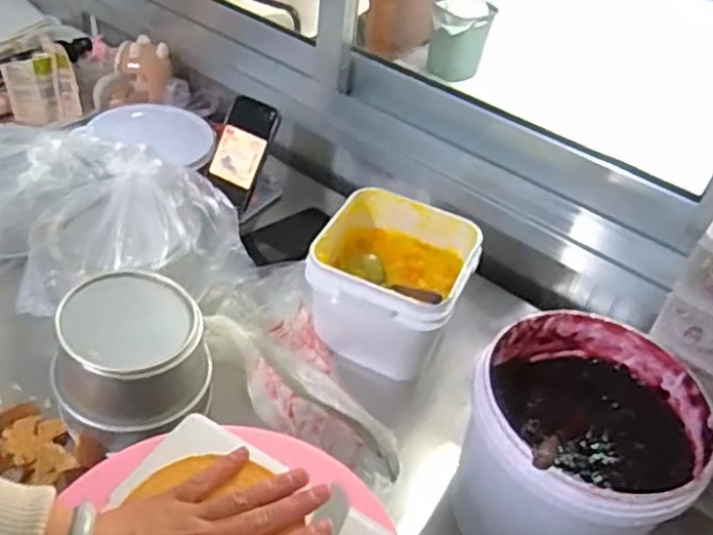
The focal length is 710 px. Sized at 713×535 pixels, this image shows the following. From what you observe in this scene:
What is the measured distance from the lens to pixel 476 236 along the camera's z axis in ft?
2.701

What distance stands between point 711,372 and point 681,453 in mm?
80

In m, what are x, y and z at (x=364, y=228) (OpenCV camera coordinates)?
(0.009, -0.049, 0.886)

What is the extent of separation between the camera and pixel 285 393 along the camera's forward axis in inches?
29.45

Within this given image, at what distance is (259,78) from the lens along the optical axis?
1109 mm

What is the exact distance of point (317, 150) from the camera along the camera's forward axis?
1094mm

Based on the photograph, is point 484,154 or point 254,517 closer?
point 254,517

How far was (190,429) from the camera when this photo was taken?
596 millimetres

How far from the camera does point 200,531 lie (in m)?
0.446

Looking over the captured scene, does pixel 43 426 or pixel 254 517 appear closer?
pixel 254 517

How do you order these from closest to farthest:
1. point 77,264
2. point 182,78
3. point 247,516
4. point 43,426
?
point 247,516
point 43,426
point 77,264
point 182,78

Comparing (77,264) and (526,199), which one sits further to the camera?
(526,199)

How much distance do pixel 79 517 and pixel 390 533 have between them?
0.773 ft

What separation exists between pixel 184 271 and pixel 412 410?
0.325 metres

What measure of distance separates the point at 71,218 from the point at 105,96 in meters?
0.402

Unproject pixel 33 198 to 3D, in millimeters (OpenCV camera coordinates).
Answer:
(-397, -85, 856)

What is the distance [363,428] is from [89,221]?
16.15 inches

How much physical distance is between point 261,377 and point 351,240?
226mm

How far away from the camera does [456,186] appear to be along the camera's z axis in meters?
0.972

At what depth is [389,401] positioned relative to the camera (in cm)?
88.2

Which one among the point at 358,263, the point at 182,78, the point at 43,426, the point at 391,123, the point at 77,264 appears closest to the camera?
the point at 43,426

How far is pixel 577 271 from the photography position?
0.913 meters

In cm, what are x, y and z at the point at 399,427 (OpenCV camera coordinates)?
(5.2, 19.7, 87.4)
